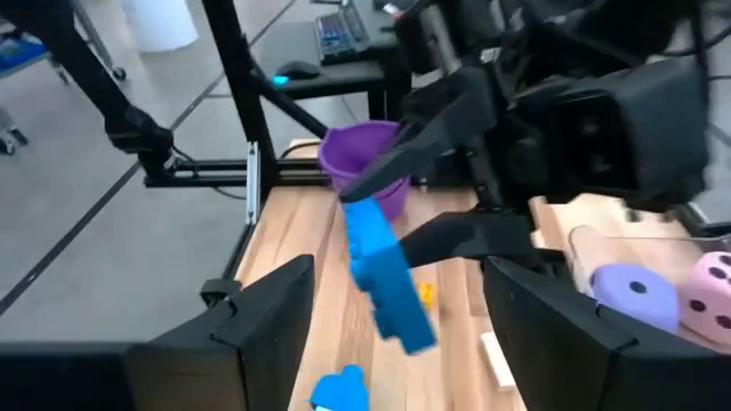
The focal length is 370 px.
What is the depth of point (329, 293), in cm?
55.8
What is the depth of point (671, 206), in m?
0.16
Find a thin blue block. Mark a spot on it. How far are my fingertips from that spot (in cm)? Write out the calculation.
Where the fingertips would meet: pixel (402, 269), depth ≈ 10.9 cm
Thin blue block: pixel (379, 266), depth ≈ 9.6 cm
Ahead = object depth − fingertip depth = 9.6 − 10.9 = -1.3 cm
Right of the fingertips ≈ -0.7 cm
Down from the fingertips ≈ -0.3 cm
Straight-line distance = √(ahead² + right² + down²) = √((-1.3)² + (-0.7)² + (-0.3)²) = 1.5 cm
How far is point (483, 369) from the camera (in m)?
0.46
